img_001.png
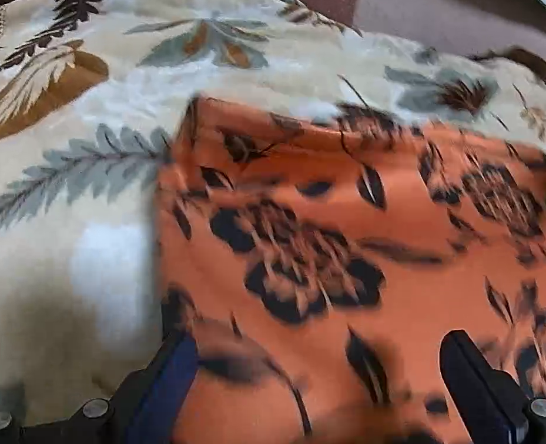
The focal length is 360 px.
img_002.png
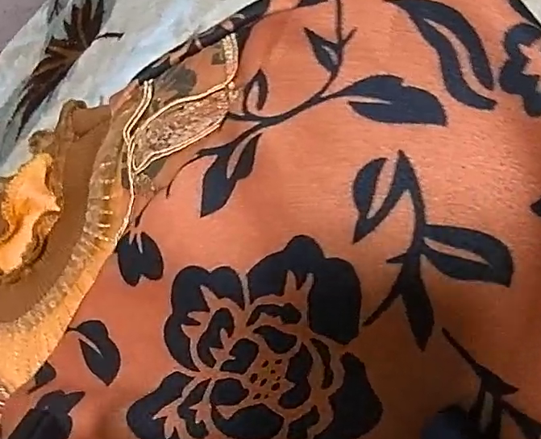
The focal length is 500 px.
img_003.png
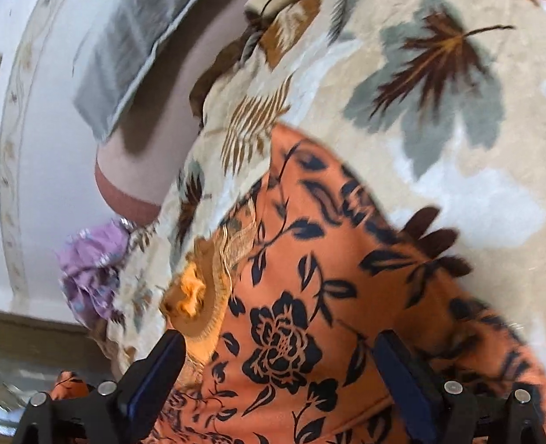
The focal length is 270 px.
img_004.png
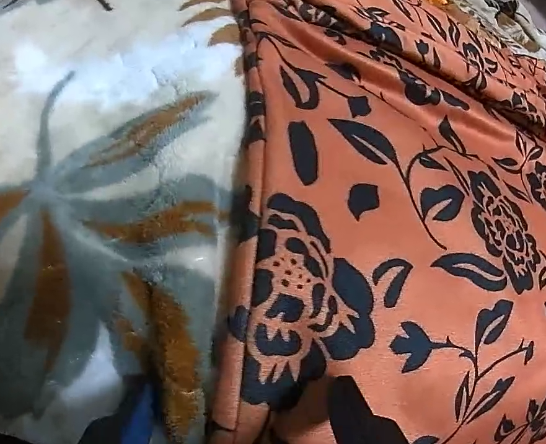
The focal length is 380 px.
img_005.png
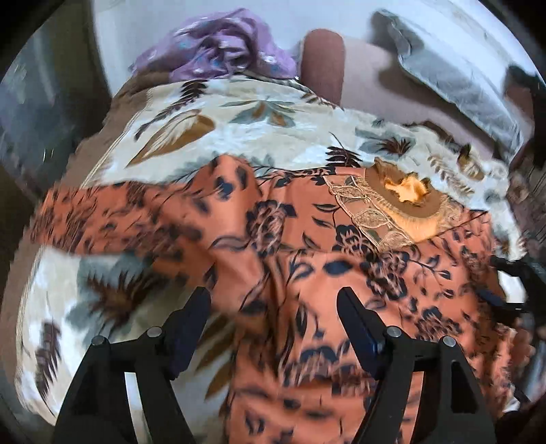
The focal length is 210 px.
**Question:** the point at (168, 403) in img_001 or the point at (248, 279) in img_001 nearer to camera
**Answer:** The point at (168, 403) in img_001

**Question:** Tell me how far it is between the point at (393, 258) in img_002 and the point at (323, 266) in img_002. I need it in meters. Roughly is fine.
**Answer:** 0.02 metres

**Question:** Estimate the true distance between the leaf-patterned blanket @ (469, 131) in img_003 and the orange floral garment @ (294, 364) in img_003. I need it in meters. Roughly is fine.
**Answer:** 0.19 metres

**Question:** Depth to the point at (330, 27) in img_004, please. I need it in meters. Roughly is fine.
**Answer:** 0.23 metres

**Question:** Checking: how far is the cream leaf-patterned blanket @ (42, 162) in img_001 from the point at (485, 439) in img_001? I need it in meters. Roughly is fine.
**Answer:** 0.27 metres

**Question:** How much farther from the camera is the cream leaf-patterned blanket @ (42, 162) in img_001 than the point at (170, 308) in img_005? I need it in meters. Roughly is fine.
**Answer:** 0.05 metres

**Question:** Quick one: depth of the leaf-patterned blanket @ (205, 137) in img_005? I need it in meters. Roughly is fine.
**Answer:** 0.29 metres

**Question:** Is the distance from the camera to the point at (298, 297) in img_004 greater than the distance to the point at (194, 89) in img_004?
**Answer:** No

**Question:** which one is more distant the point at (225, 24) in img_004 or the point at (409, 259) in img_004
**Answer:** The point at (225, 24) in img_004

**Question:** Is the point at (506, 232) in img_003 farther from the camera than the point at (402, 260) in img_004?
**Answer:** No

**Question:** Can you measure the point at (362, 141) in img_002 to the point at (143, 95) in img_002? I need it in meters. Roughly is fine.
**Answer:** 0.12 metres

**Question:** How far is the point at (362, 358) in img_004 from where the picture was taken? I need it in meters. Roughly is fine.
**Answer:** 0.13 metres

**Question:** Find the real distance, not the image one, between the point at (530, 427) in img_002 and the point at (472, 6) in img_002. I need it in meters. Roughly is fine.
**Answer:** 0.11 metres

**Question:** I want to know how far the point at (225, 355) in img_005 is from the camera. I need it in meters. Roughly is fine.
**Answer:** 0.15 metres

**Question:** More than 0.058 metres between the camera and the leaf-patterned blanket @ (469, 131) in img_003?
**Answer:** Yes

